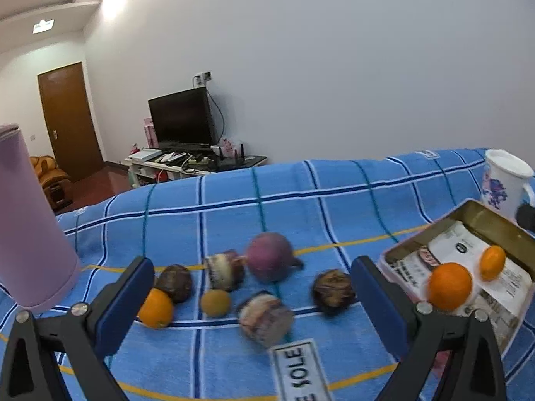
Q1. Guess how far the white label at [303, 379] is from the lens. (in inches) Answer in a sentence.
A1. Relative to the camera, the white label at [303, 379] sits at a depth of 5.1 inches.

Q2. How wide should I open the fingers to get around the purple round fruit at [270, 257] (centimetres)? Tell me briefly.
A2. The purple round fruit at [270, 257] measures 4.8 centimetres across.

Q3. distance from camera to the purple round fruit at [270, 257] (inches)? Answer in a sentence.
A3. The purple round fruit at [270, 257] has a depth from the camera of 8.5 inches.

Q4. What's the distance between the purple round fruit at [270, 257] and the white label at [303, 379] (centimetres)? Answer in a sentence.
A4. The actual distance between the purple round fruit at [270, 257] and the white label at [303, 379] is close to 11.6 centimetres.

